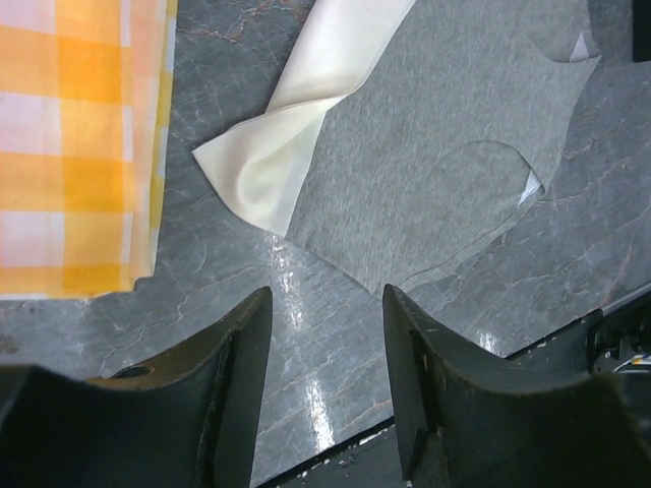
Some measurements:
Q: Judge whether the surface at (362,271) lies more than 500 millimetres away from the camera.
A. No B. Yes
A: A
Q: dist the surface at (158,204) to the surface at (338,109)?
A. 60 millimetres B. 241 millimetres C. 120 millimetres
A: C
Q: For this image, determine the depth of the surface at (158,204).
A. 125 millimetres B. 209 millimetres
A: B
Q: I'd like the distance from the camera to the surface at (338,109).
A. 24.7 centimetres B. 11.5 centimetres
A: A
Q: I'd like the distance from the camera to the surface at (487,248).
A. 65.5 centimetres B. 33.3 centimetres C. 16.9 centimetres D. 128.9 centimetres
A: B
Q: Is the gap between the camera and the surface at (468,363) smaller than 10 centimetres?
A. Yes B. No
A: A
